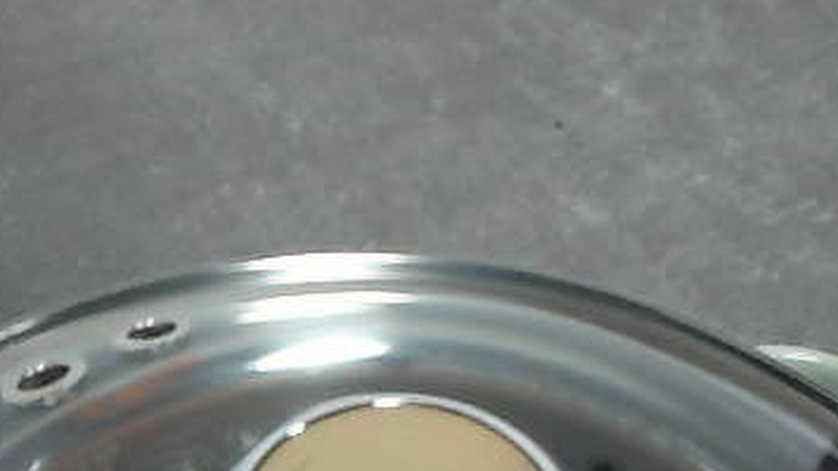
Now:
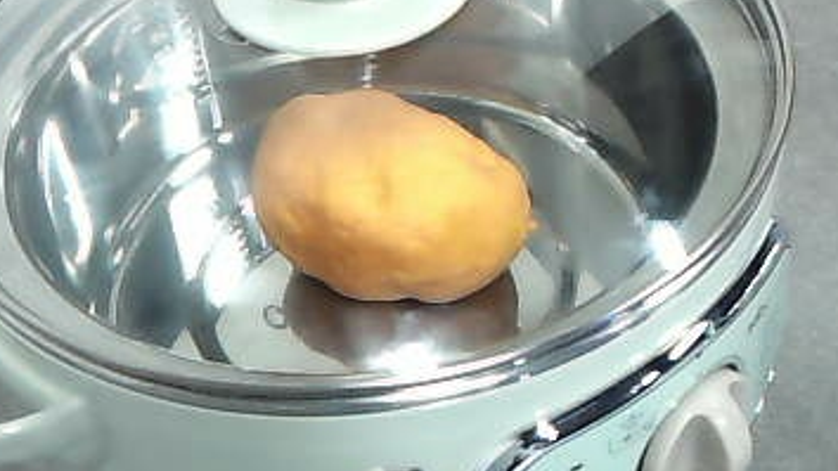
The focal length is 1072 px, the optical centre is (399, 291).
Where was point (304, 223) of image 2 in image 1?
out of view
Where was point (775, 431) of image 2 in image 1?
out of view
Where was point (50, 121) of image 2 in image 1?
out of view
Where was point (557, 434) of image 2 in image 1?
out of view
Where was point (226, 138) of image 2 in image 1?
out of view
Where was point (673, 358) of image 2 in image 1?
out of view
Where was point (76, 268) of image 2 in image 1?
out of view
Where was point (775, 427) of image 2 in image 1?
out of view
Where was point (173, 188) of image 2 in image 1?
out of view
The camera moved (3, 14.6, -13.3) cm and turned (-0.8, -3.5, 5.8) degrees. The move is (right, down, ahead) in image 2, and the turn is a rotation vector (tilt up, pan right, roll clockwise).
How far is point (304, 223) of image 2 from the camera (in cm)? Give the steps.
In image 1: out of view, so can't triangulate
Depth: about 33.2 cm
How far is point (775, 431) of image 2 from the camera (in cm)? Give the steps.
In image 1: out of view, so can't triangulate
Depth: about 37.3 cm
